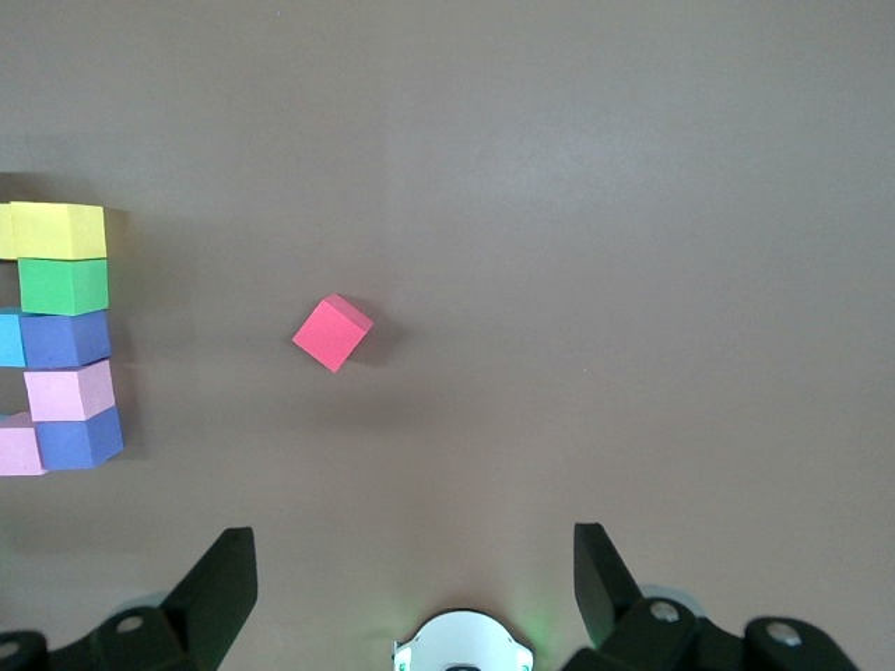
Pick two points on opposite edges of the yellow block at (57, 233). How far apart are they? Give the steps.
Actual size: about 5.9 cm
Edges: (57, 259), (59, 204)
Size in the image = sqrt((59 - 57)^2 + (259 - 204)^2) = 55 px
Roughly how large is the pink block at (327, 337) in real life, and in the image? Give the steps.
Actual size: about 7.2 cm
Edges: (313, 356), (352, 306)
Size in the image = sqrt((352 - 313)^2 + (356 - 306)^2) = 63 px
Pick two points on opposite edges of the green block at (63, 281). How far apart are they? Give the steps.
Actual size: about 5.9 cm
Edges: (63, 260), (63, 313)
Size in the image = 313 - 260 = 53 px
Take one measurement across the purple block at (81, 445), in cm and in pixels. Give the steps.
Actual size: about 5.6 cm
Edges: (77, 421), (86, 466)
Size in the image = sqrt((86 - 77)^2 + (466 - 421)^2) = 46 px
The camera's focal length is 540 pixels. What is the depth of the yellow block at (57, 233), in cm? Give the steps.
Depth = focal length * actual size / size in the image = 540 * 5.9 / 55 = 57.9 cm
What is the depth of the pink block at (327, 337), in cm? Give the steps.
Depth = focal length * actual size / size in the image = 540 * 7.2 / 63 = 61.7 cm
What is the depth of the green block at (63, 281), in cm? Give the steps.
Depth = focal length * actual size / size in the image = 540 * 5.9 / 53 = 60.1 cm
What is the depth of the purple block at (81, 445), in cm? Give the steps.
Depth = focal length * actual size / size in the image = 540 * 5.6 / 46 = 65.7 cm
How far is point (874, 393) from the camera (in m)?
0.66
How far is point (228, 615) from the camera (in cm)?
13.5
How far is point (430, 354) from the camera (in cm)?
66.3
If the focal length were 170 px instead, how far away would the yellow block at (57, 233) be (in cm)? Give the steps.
Depth = focal length * actual size / size in the image = 170 * 5.9 / 55 = 18.2 cm
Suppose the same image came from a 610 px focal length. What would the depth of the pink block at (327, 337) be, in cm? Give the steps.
Depth = focal length * actual size / size in the image = 610 * 7.2 / 63 = 69.7 cm
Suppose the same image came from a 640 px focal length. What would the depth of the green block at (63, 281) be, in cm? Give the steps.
Depth = focal length * actual size / size in the image = 640 * 5.9 / 53 = 71.2 cm
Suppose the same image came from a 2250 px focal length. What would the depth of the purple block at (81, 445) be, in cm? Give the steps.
Depth = focal length * actual size / size in the image = 2250 * 5.6 / 46 = 273.9 cm
